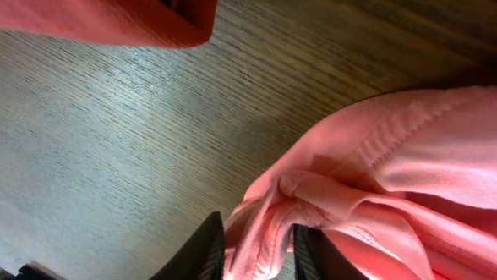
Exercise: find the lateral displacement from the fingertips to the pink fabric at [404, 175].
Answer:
right: 3.8 centimeters
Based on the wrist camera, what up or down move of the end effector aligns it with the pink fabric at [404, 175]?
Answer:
up: 3.0 centimeters
